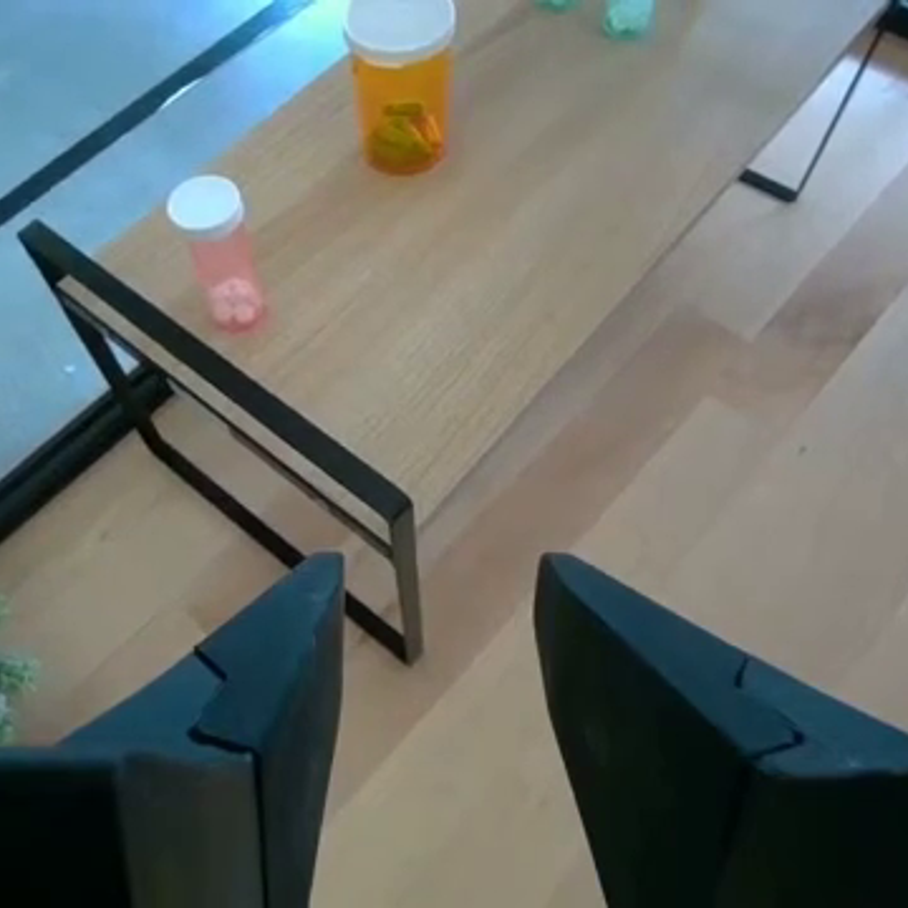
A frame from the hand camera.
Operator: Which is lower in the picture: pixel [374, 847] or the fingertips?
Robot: pixel [374, 847]
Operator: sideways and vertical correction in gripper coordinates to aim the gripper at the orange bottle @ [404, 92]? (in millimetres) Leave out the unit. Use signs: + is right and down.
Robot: (7, -84)
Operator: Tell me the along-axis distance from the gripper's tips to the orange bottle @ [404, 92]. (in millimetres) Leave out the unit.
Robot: 267
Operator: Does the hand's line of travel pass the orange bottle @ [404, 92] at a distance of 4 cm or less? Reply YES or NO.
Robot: NO
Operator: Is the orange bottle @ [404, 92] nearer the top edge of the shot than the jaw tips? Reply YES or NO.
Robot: YES
